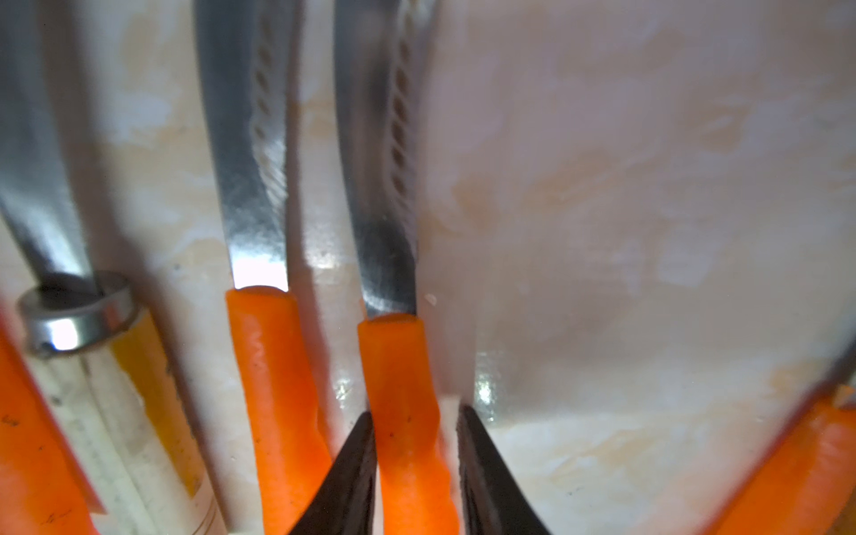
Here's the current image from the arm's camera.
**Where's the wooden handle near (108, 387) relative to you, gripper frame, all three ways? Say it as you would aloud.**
left three inches, up one inch, back one inch

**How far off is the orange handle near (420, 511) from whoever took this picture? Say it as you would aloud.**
three inches

